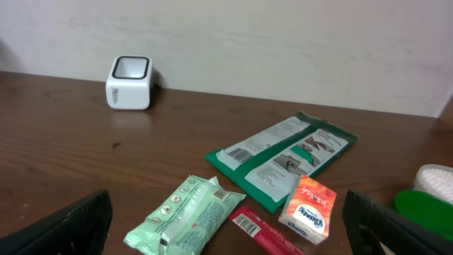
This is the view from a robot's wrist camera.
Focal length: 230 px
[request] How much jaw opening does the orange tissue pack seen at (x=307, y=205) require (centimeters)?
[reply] 5.1 centimetres.
